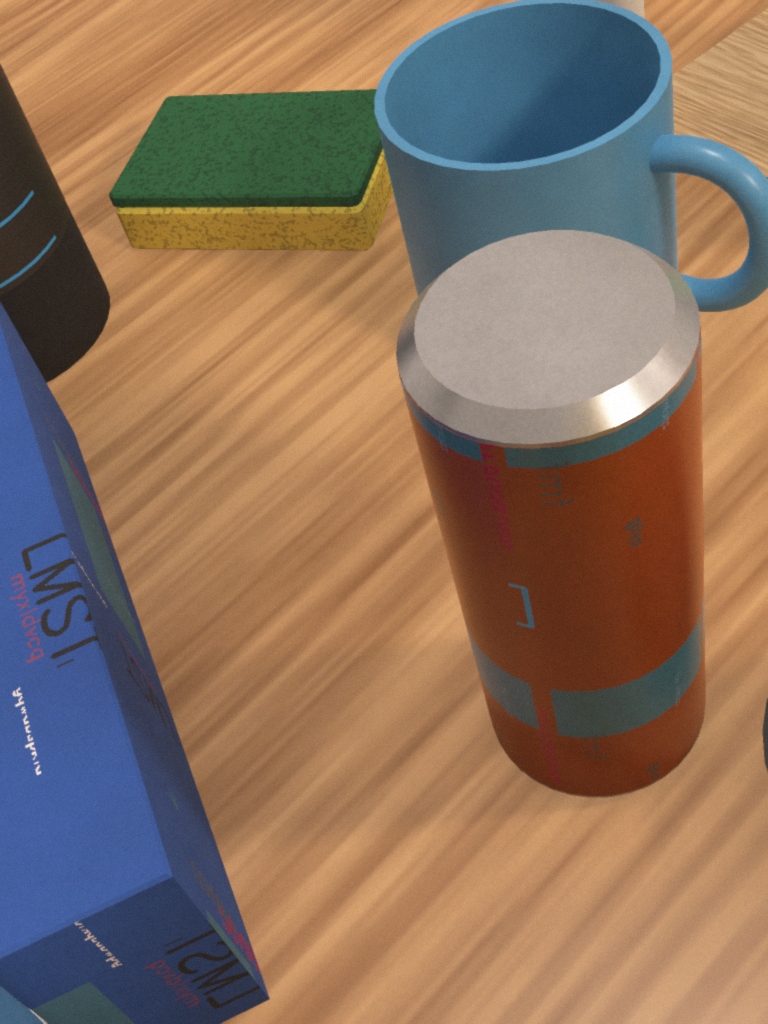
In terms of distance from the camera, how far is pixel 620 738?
0.279m

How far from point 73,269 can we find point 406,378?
24.9cm

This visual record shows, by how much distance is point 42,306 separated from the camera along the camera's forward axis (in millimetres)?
426

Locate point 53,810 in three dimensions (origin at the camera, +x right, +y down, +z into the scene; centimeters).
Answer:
(-6.5, 5.9, 25.0)

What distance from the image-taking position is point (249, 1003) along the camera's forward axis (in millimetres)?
286

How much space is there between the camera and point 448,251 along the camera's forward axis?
0.361 meters

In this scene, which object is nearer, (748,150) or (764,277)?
(764,277)

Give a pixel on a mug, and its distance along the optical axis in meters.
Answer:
[546,107], 0.405 meters

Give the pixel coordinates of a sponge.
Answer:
(257, 173)

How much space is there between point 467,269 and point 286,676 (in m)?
0.151

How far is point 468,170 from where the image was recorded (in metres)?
0.333

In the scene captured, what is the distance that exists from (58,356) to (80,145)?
0.142m

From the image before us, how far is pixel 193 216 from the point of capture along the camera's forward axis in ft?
1.508

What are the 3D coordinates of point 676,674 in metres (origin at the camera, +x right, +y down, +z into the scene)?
(0.063, 0.035, 0.271)

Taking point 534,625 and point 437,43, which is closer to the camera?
point 534,625

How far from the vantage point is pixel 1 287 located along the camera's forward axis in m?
0.412

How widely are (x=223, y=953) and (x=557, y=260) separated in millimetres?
157

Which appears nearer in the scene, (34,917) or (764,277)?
(34,917)

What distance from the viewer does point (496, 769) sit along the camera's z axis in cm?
31.5
